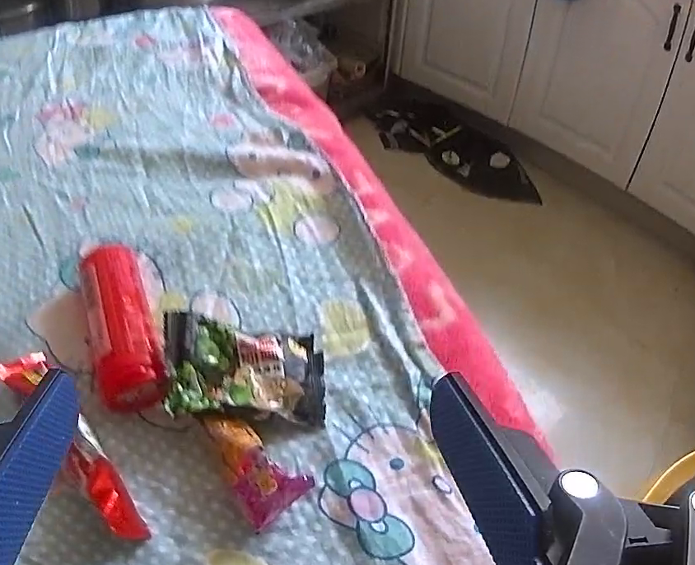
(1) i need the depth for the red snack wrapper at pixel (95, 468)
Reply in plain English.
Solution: The camera is separated from the red snack wrapper at pixel (95, 468) by 17.6 cm.
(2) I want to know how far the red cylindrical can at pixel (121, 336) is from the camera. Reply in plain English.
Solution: The distance between the lens and the red cylindrical can at pixel (121, 336) is 21.8 cm.
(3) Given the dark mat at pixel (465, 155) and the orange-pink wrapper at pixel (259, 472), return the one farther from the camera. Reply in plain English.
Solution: Of the dark mat at pixel (465, 155) and the orange-pink wrapper at pixel (259, 472), the one farther from the camera is the dark mat.
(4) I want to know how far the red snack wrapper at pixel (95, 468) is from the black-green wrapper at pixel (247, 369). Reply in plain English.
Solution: Measured point to point, the red snack wrapper at pixel (95, 468) and the black-green wrapper at pixel (247, 369) are 8.2 cm apart.
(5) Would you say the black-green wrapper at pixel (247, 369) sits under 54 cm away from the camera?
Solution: Yes.
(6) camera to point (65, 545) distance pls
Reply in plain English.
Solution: The scene depth at point (65, 545) is 16.8 cm.
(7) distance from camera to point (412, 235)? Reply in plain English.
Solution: Measured from the camera, point (412, 235) is 34.1 cm away.
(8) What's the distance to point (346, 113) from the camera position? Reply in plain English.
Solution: Relative to the camera, point (346, 113) sits at a depth of 147.5 cm.
